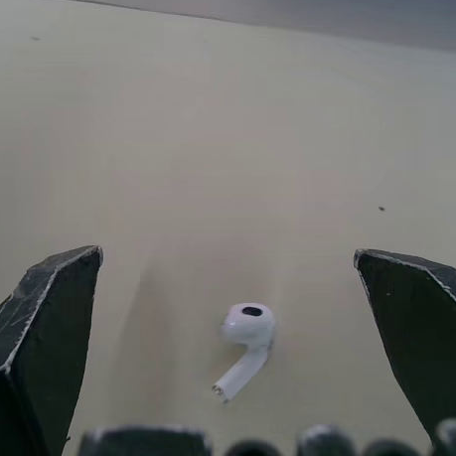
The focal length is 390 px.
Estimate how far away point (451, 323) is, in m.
0.067
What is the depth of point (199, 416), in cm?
10.5
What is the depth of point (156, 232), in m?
0.140
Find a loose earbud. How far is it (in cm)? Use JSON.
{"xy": [245, 339], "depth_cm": 11.7}
